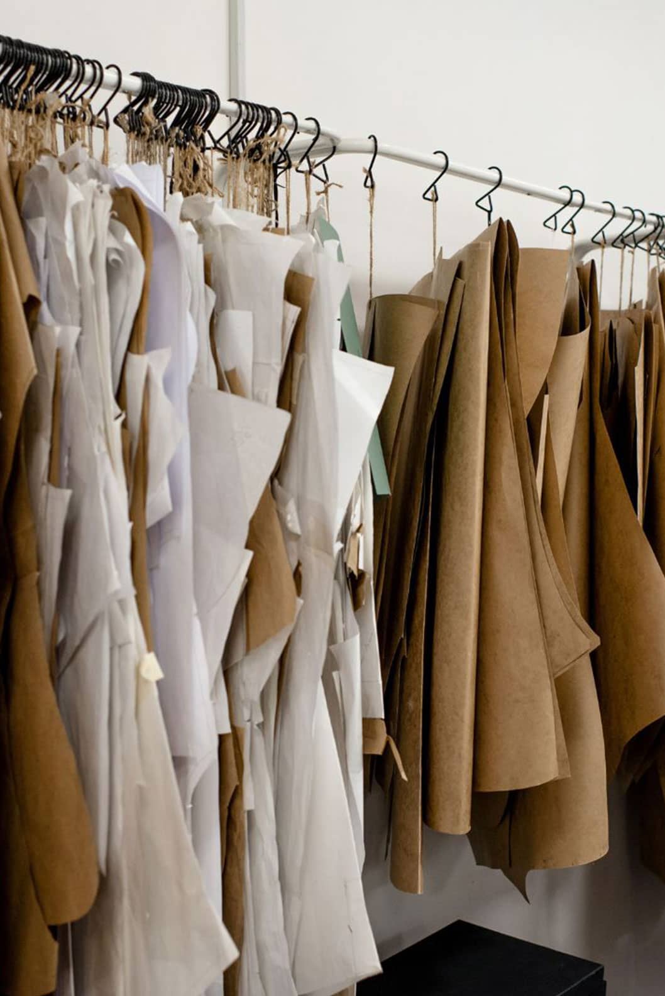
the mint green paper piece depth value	2.01 metres.
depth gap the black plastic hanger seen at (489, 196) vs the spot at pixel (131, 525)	0.94 metres.
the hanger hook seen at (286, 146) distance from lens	1.99 metres.
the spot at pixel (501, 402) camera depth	2.10 metres.
